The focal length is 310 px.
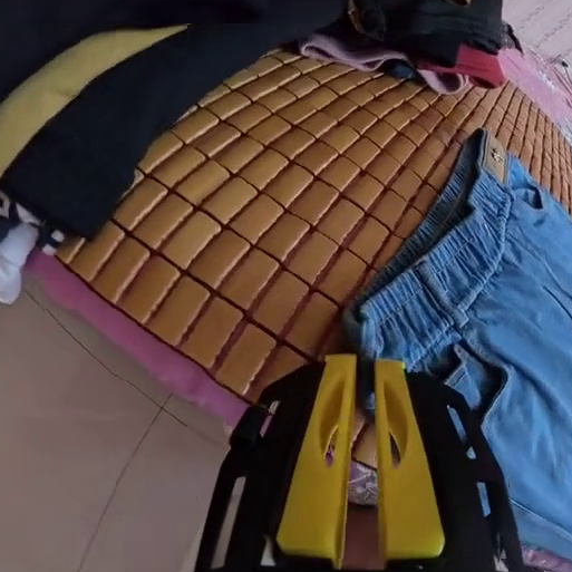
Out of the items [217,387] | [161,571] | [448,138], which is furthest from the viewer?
[161,571]

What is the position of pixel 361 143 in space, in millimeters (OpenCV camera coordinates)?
(73, -157, 321)

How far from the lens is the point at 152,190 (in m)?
0.249

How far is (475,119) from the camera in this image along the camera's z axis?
0.437m

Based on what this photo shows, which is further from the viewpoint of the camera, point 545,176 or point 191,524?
point 191,524

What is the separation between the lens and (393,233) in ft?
0.913

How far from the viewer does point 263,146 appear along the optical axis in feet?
0.958

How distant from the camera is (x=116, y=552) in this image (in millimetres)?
551

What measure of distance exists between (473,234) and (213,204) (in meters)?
0.240

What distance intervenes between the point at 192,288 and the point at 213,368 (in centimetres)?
5.8

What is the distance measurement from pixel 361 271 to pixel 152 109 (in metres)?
0.200

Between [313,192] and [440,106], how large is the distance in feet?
1.056

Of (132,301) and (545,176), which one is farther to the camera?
(545,176)

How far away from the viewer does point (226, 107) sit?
0.304 metres

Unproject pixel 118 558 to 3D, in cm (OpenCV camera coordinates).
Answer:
(-47.6, 61.6, 54.4)

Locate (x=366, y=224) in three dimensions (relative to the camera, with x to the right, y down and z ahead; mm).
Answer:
(69, -56, 275)

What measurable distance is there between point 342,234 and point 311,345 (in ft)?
0.330

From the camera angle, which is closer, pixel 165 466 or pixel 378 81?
pixel 378 81

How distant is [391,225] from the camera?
281 mm

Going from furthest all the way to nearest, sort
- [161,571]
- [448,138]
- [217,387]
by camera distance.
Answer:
[161,571]
[448,138]
[217,387]

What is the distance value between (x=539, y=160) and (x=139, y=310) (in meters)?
0.686

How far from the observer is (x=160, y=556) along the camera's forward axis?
1.852 ft

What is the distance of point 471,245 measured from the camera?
10.62 inches
